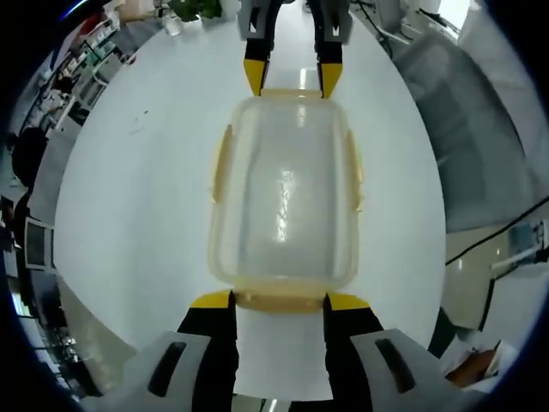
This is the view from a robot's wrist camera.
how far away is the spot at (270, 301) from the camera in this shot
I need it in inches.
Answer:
Approximately 5 inches.
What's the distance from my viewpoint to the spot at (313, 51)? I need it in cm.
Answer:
The depth is 30 centimetres.
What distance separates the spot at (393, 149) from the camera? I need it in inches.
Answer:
Looks like 9 inches.
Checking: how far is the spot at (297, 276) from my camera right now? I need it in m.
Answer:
Approximately 0.19 metres.
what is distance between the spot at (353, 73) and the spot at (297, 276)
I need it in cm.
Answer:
About 38 centimetres apart.
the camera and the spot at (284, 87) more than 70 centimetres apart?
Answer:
no
